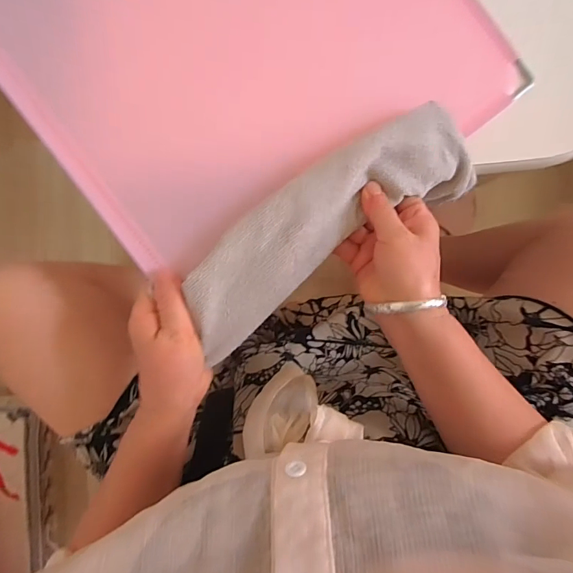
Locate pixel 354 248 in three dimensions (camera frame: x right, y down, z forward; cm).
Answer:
(5.6, -3.1, 32.7)

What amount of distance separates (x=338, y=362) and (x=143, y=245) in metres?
0.242

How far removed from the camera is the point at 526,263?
0.416 metres

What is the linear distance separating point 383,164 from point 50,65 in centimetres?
27.7

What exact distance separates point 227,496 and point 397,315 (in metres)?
0.167

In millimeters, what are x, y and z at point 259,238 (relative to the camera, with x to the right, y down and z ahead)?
(-20, -35, 293)

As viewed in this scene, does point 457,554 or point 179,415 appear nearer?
point 457,554

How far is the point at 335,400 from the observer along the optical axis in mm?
360

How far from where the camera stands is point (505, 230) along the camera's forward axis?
476 millimetres

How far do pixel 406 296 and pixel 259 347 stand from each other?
20.1 centimetres

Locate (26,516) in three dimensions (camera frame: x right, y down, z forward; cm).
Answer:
(-47.7, 42.3, 73.3)

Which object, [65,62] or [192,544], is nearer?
[192,544]

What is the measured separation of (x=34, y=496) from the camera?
742 mm

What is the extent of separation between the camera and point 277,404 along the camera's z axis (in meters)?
0.336

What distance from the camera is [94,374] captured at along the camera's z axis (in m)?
0.373

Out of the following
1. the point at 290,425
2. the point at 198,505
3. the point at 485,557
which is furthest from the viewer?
the point at 290,425

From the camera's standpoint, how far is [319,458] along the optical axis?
0.210 m

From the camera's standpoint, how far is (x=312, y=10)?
391mm

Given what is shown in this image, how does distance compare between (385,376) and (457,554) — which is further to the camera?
(385,376)

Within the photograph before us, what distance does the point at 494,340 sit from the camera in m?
0.391

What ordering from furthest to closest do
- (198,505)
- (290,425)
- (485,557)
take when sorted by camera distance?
(290,425)
(198,505)
(485,557)

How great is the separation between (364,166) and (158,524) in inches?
10.08

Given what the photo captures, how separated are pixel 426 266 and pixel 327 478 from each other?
161 mm
